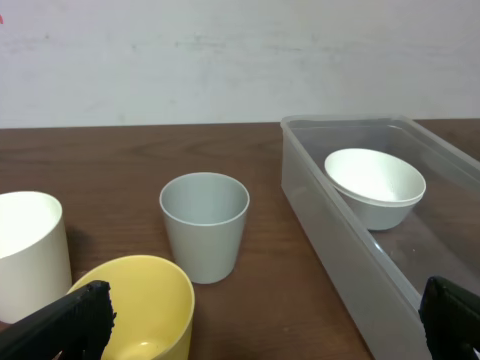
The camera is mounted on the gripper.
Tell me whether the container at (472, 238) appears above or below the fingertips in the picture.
above

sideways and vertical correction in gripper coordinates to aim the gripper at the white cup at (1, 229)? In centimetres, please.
left 21.4 centimetres and down 8.1 centimetres

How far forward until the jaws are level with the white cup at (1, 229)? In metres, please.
0.149 metres

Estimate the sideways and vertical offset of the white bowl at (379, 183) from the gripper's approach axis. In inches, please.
right 6.1 inches and down 4.5 inches

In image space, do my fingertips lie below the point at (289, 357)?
no

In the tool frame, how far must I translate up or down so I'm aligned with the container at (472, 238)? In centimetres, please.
down 13.6 centimetres

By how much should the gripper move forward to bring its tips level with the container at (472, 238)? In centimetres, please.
21.3 centimetres

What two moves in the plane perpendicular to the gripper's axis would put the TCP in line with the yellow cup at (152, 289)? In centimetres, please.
left 7.6 centimetres and down 9.8 centimetres

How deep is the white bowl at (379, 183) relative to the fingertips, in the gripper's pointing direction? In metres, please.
0.304 metres

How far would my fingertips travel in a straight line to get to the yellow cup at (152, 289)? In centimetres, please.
16.0 centimetres

